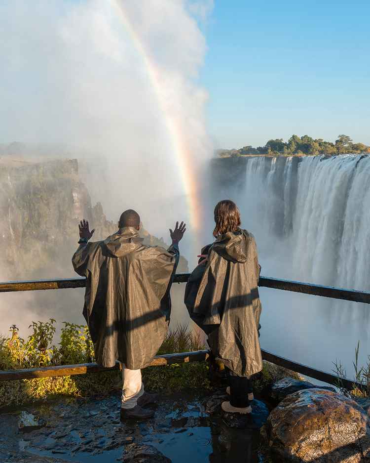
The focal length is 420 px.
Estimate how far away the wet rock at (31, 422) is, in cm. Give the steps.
Edge pixels: (17, 422), (45, 422)
Real size ~ 23.1 cm
Size in the image = 45 - 17 = 28 px
Depth = focal length * real size / size in the image = 420 * 23.1 / 28 = 346.5 cm
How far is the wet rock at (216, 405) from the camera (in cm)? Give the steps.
Edge pixels: (220, 392), (208, 414)
Real size ~ 22.3 cm
Size in the image = sqrt((220 - 208)**2 + (414 - 392)**2) = 25 px
Depth = focal length * real size / size in the image = 420 * 22.3 / 25 = 374.6 cm
